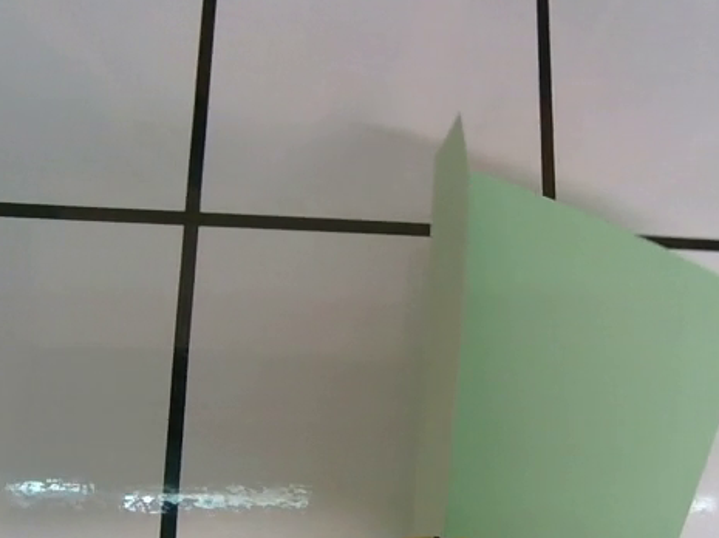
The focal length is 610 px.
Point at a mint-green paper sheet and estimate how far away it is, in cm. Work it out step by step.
Position in the image: (585, 348)
Opposite edges: (427, 322), (716, 429)
Apparent span = √((716 - 427)² + (429 - 322)²) = 308 px
Real span ≈ 8.6 cm
Depth = focal length · real span / apparent span = 610 · 8.6 / 308 = 17.0 cm
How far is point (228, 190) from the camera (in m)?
0.167
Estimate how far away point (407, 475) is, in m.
0.160
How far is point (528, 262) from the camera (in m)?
0.172
